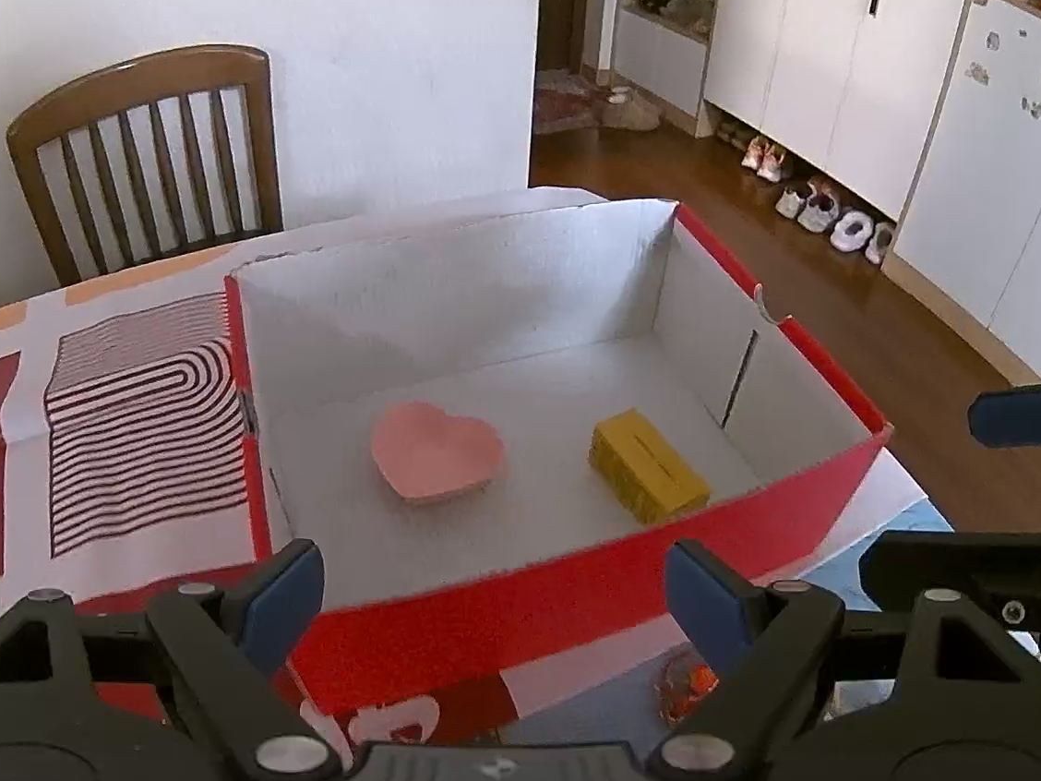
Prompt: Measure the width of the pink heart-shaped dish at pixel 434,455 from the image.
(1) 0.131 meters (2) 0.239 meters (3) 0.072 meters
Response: 3

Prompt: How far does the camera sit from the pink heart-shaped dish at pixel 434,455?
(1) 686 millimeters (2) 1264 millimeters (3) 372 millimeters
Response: 3

